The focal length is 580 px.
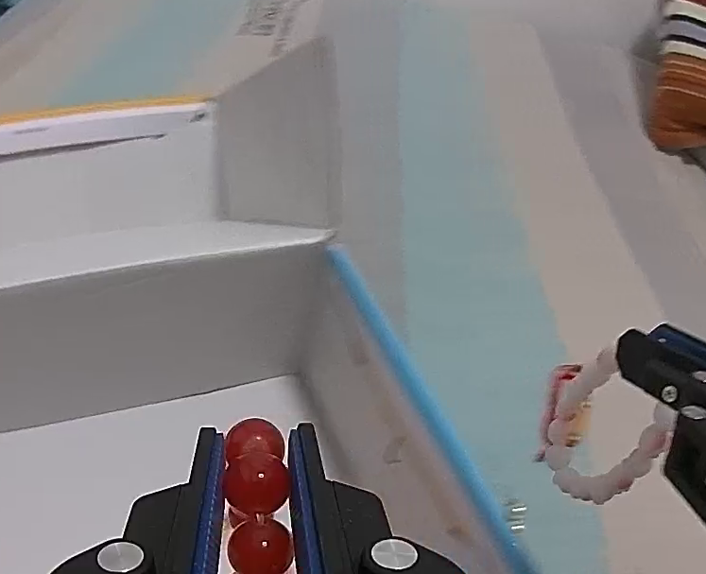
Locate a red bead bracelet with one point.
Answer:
(259, 546)

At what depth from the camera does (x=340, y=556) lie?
3.15 inches

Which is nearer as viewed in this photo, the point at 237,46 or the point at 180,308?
the point at 180,308

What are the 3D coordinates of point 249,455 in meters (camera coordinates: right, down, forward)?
(-0.021, 0.035, 0.116)

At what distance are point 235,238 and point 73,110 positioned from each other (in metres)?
0.243

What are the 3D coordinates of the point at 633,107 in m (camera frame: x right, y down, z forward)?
(0.562, -0.348, 1.010)

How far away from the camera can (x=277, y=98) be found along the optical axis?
0.384 metres

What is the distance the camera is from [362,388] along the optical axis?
0.320 metres

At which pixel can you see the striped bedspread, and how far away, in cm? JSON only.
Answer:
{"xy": [590, 182], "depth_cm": 76.1}

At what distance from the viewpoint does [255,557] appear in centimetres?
10.6

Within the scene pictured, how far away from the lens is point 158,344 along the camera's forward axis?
1.068ft

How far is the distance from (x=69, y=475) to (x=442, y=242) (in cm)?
40.0

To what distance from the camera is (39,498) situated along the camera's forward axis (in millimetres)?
291

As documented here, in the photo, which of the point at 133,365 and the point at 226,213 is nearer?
the point at 133,365

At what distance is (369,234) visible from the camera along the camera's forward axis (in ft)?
1.825

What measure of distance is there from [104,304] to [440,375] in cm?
25.3

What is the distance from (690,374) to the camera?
0.520 feet

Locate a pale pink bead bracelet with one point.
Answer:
(604, 446)

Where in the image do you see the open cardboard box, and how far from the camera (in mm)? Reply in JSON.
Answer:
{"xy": [32, 342], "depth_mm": 280}

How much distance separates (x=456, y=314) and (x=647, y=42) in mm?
1098

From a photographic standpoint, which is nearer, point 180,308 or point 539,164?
point 180,308
